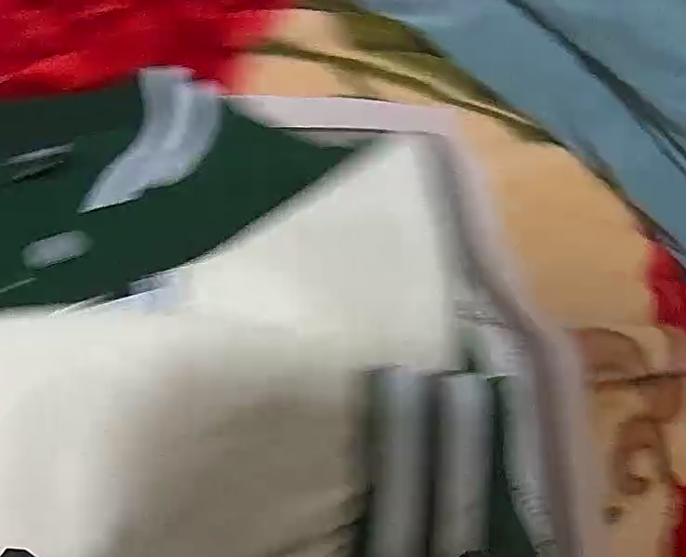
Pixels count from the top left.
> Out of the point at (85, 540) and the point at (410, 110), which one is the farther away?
The point at (410, 110)
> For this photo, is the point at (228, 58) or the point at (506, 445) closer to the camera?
The point at (506, 445)
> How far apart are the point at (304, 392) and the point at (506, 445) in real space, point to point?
111 millimeters
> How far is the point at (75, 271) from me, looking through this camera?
266 millimeters
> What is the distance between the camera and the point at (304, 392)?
270 millimeters
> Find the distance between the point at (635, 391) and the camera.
373 millimeters
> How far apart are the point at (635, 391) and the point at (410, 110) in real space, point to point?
264 millimeters
